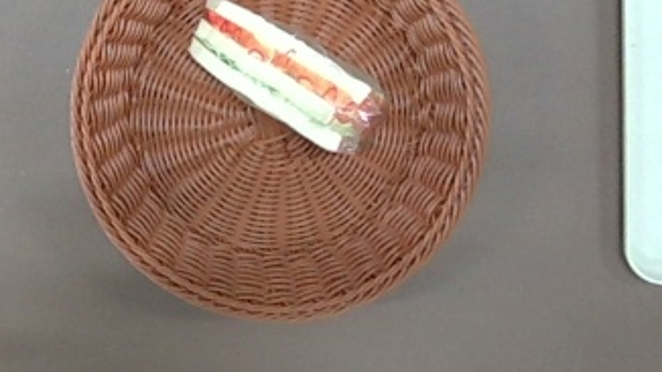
Was the camera aimed too far right to have the basket at pixel [183, 214] centred?
[A] yes
[B] no
[A]
If a gripper is opened to exactly fit the basket at pixel [183, 214] and then used on the sandwich at pixel [283, 72], would the opening be too wide or too narrow?
[A] too wide
[B] too narrow
[A]
